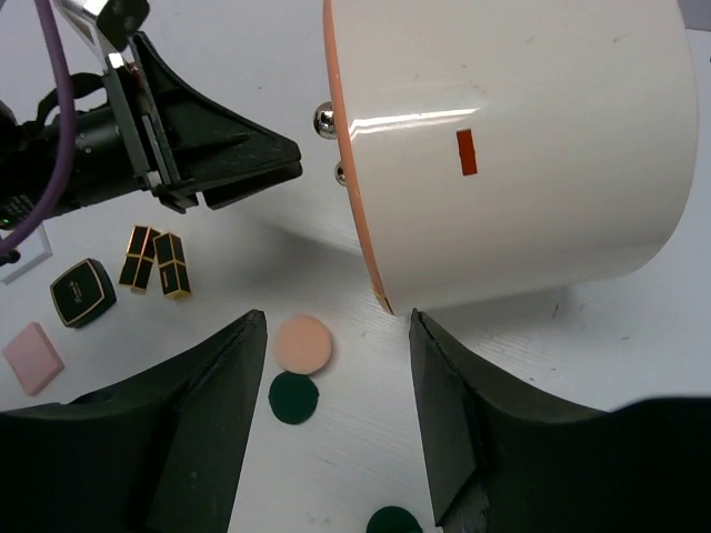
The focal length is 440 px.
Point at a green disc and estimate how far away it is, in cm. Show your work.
Pixel: (292, 391)
Endpoints: (288, 423), (298, 374)
Size in the image = sqrt((298 - 288)^2 + (423 - 374)^2) = 50 px
True size ≈ 5.0 cm
Depth = focal length * true size / size in the image = 440 * 5.0 / 50 = 44.0 cm
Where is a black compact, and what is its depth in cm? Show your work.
Pixel: (82, 293)
Endpoints: (57, 309), (109, 277)
Size in the image = sqrt((109 - 57)^2 + (309 - 277)^2) = 61 px
True size ≈ 7.1 cm
Depth = focal length * true size / size in the image = 440 * 7.1 / 61 = 51.2 cm
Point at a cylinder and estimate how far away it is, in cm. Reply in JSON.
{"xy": [517, 136], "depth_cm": 21.0}
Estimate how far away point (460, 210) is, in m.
0.225
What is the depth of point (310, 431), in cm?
43.6
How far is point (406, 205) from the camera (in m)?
0.225
